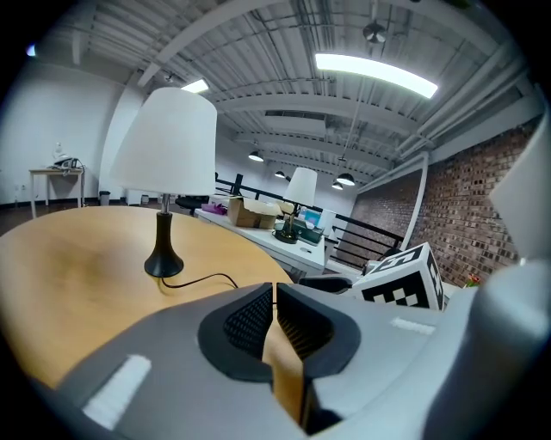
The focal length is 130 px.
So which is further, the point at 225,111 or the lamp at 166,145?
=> The point at 225,111
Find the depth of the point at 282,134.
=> 3.82 meters
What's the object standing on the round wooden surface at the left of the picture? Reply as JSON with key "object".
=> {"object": "table lamp"}
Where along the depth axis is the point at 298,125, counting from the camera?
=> 2.54 meters
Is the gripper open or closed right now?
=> The gripper looks nearly closed, with just a narrow gap between its fingers.
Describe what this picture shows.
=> A wide-angle view past a gripper's black fingers shows a wooden table with a white-shaded lamp, another lamp on a desk behind it, a box with black-and-white markers, and a brick wall under a white industrial ceiling.
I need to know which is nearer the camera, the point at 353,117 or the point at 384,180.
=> The point at 353,117
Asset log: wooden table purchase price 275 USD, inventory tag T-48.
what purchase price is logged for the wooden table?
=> The wooden table's logged purchase price is 275 USD.
